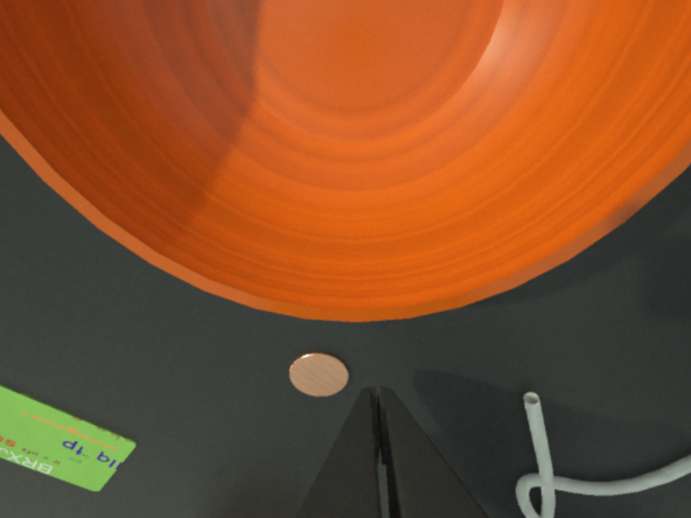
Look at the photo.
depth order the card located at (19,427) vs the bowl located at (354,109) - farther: the card
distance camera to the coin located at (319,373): 138 millimetres
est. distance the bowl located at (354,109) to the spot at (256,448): 151 millimetres
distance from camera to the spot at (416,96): 90 millimetres
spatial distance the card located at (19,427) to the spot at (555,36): 239 millimetres
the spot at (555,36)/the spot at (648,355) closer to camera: the spot at (555,36)
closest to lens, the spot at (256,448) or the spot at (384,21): the spot at (384,21)
